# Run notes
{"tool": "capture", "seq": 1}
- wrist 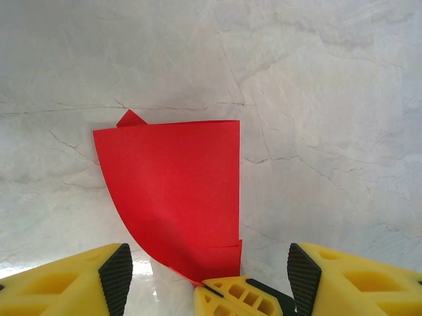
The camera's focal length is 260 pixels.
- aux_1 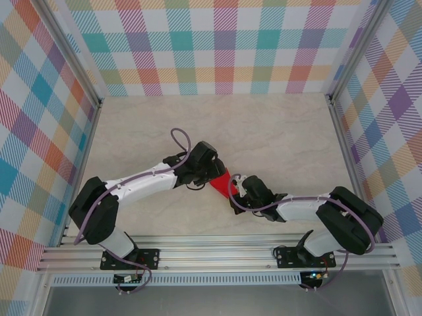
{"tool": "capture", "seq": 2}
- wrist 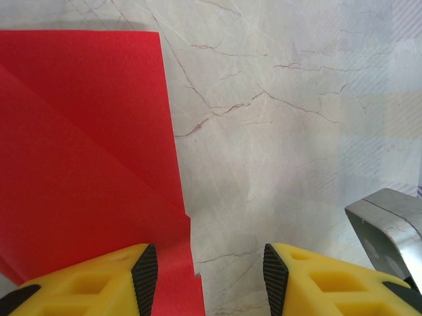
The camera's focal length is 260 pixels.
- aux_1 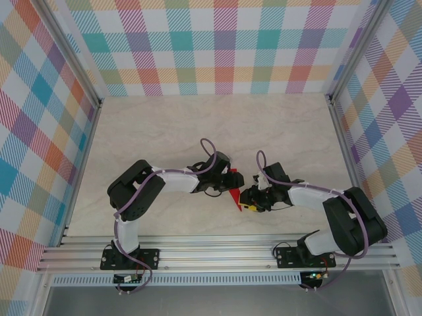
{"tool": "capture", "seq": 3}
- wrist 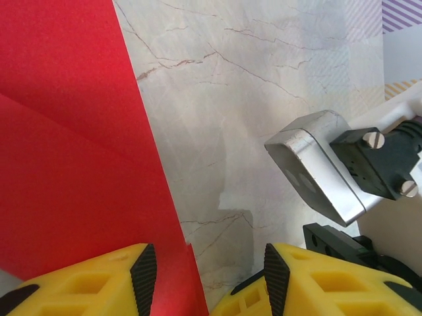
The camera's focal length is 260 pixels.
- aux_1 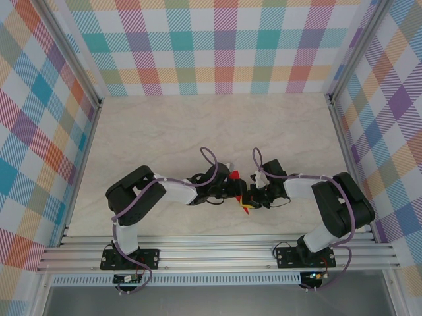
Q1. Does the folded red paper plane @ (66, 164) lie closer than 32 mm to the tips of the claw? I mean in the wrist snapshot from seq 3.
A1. no

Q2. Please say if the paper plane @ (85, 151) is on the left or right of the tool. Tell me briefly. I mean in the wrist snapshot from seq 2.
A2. Relative to the end effector, the paper plane @ (85, 151) falls on the left.

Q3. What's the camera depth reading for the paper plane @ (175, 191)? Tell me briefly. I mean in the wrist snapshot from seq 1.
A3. The paper plane @ (175, 191) is at a depth of 190 mm.

